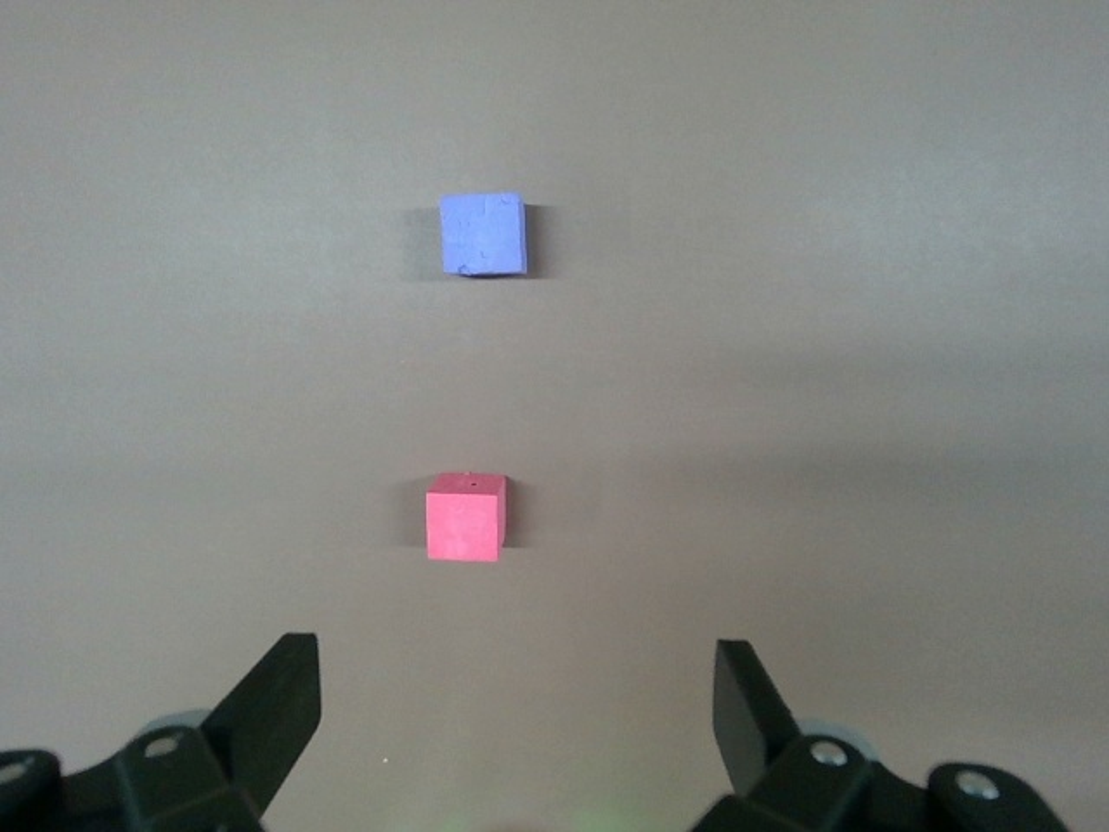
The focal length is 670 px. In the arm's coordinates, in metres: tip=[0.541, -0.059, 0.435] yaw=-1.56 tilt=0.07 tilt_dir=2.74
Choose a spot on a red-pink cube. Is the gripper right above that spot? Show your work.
Red-pink cube: pixel (463, 501)
Where the gripper would land: (563, 416)
Error right in the picture ~ -0.083 m
Error up in the picture ~ -0.062 m
Picture right, in the arm's axes = (cos(yaw), sin(yaw)) = (cos(-1.56), sin(-1.56)) = (0.011, -1.000)
Picture up, in the arm's axes = (-sin(yaw), cos(yaw)) = (1.000, 0.011)
Move = error right * picture right + error up * picture up = -0.083 * (0.011, -1.000) + (-0.062) * (1.000, 0.011) = (-0.063, 0.082) m
New position = tip + move = (0.541, -0.059) + (-0.063, 0.082) = (0.478, 0.023) m
Distance to move = sqrt((-0.063)**2 + 0.082**2) = 0.103 m
Lined up (within 0.02 m)? 0.103 >= 0.02, so no
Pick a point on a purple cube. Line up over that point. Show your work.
Purple cube: pixel (482, 224)
Where the gripper would land: (563, 416)
Error right in the picture ~ -0.056 m
Error up in the picture ~ 0.159 m
Picture right, in the arm's axes = (cos(yaw), sin(yaw)) = (cos(-1.56), sin(-1.56)) = (0.011, -1.000)
Picture up, in the arm's axes = (-sin(yaw), cos(yaw)) = (1.000, 0.011)
Move = error right * picture right + error up * picture up = -0.056 * (0.011, -1.000) + 0.159 * (1.000, 0.011) = (0.158, 0.058) m
New position = tip + move = (0.541, -0.059) + (0.158, 0.058) = (0.699, -0.001) m
Distance to move = sqrt(0.158**2 + 0.058**2) = 0.168 m
Already lined up (within 0.02 m)? 0.168 >= 0.02, so no
